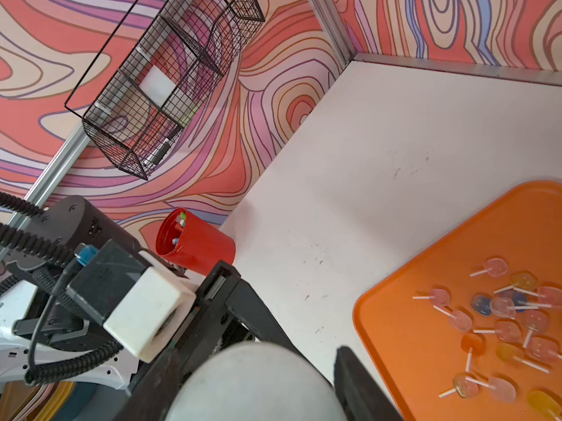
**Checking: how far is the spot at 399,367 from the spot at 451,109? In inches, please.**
Straight line: 15.9 in.

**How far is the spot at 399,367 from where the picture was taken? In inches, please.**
About 15.1 in.

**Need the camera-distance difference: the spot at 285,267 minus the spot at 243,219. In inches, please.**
Just about -5.8 in.

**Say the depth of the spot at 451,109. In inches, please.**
It's roughly 20.1 in from the lens.

